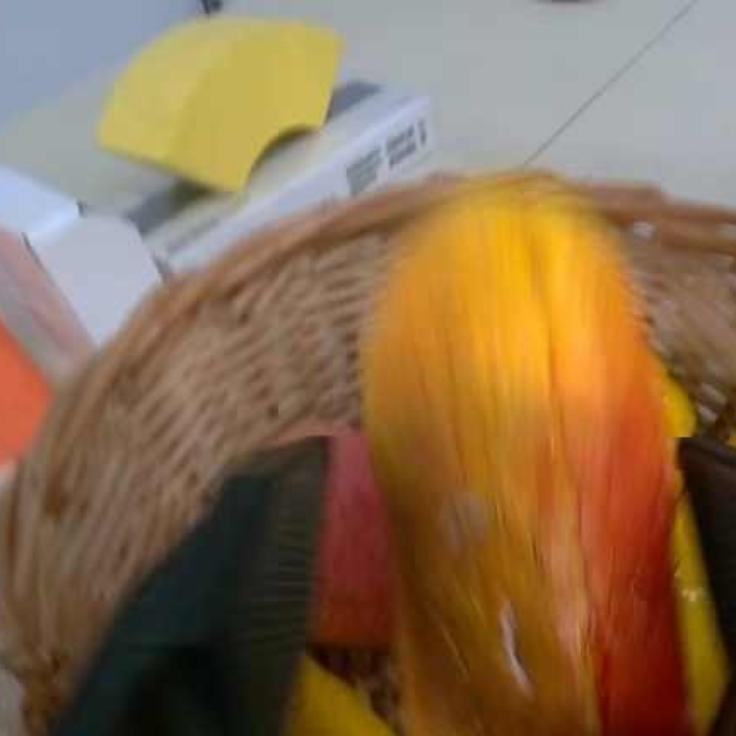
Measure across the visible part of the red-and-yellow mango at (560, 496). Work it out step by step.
Physical size ≈ 4.1 cm
Edges: (390, 519), (678, 481)
Size in the image = √((678 - 390)² + (519 - 481)²) = 290 px
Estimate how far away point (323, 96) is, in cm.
36.2
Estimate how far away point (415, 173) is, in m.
0.393
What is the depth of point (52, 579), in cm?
13.0
